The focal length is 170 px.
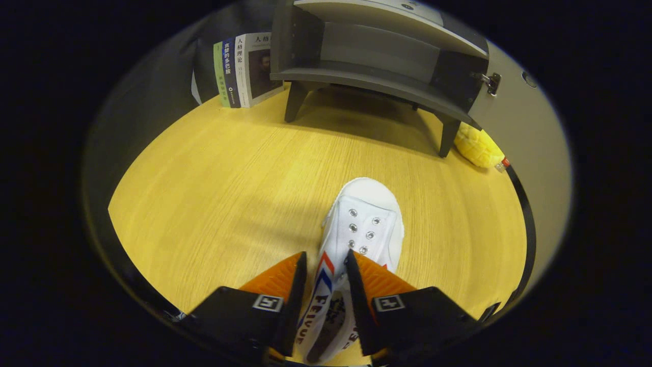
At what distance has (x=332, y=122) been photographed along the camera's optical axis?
0.983ft

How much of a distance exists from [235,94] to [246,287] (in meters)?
0.423

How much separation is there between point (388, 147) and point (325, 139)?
0.112 metres

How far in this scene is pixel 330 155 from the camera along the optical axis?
24.4 cm

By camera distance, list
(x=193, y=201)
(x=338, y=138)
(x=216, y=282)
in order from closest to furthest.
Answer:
(x=216, y=282), (x=193, y=201), (x=338, y=138)

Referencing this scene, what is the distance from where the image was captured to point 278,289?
8.5 cm

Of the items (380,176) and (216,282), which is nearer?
(216,282)

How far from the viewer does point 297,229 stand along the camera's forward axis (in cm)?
17.8

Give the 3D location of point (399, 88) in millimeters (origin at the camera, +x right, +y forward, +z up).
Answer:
(99, 184, 169)

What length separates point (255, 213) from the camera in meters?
0.183

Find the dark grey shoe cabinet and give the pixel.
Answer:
[377, 56]

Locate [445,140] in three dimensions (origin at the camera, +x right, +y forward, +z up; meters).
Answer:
(0.230, 0.261, 0.113)

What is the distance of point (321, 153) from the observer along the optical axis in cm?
24.5

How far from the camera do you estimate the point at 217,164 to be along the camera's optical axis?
0.217m

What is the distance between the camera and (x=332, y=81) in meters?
0.188

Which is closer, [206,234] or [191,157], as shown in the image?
[206,234]

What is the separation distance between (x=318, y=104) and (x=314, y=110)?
0.040 metres

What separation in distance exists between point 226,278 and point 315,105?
0.403 metres
